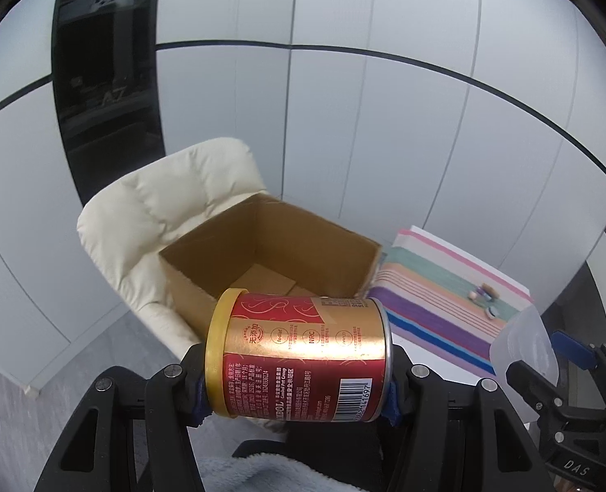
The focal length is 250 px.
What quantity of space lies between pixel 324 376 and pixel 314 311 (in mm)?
24

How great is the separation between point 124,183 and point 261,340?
1.699 feet

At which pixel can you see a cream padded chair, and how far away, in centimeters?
(161, 203), 49.1 centimeters

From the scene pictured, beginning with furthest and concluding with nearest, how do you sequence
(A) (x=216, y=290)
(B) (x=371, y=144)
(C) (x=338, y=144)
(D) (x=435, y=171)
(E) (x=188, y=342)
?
(C) (x=338, y=144)
(B) (x=371, y=144)
(D) (x=435, y=171)
(A) (x=216, y=290)
(E) (x=188, y=342)

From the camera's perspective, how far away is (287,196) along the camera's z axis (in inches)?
62.39

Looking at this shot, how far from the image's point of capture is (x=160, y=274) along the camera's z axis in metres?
0.46

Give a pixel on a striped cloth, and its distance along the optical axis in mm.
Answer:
[440, 305], 559 mm

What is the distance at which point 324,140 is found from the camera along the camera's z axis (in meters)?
1.23

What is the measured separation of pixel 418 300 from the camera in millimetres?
567

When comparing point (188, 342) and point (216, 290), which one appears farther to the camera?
point (216, 290)

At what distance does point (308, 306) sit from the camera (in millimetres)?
90

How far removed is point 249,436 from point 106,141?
3.520 feet

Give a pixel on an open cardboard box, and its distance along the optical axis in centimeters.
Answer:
(271,252), 61.0 centimeters

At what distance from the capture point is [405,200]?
114.1cm

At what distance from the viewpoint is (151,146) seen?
2.415 ft

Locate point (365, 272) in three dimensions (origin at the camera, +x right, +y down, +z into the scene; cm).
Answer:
(12.6, 5.2, 49.4)

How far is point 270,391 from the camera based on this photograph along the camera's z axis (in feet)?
0.24

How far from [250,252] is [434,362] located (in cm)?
50.1

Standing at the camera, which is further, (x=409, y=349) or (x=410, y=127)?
(x=410, y=127)

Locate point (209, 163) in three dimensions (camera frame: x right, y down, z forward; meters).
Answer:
(-0.235, -0.212, 0.582)
